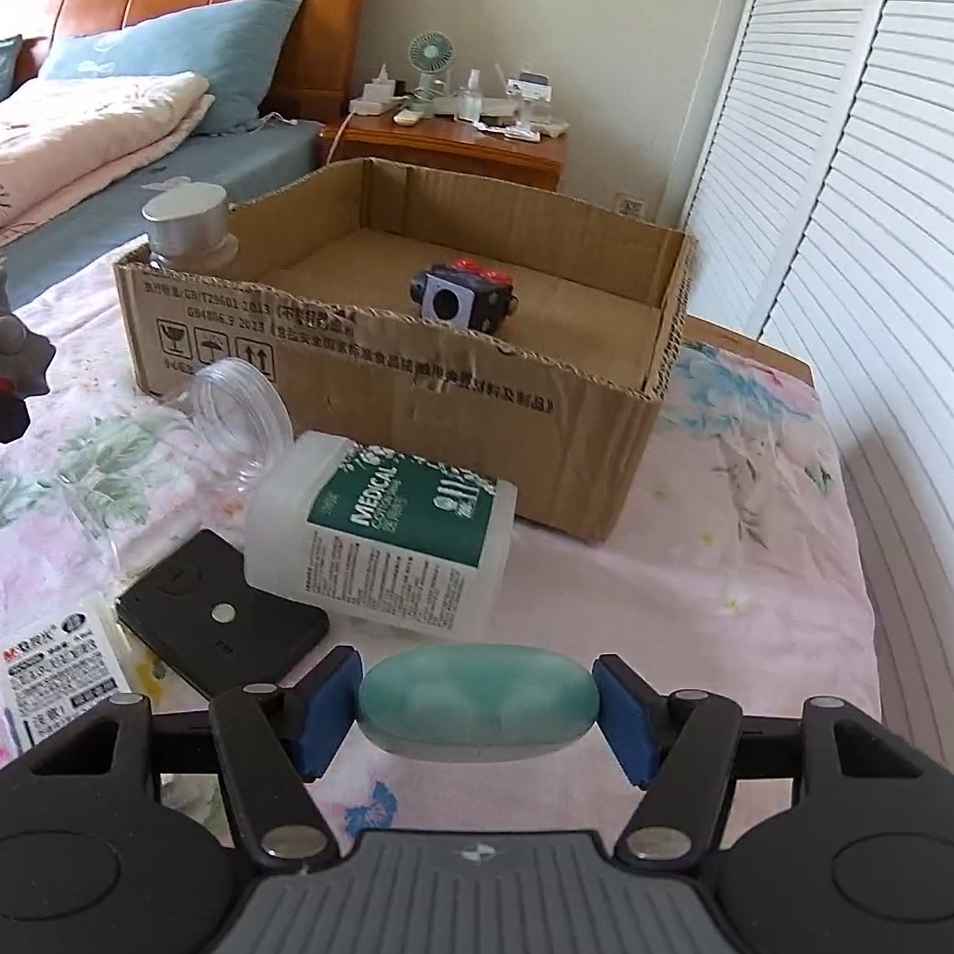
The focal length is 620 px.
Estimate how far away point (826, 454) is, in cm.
34.4
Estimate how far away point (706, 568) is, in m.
0.259
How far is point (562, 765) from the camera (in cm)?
19.0
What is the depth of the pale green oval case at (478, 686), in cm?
13.0
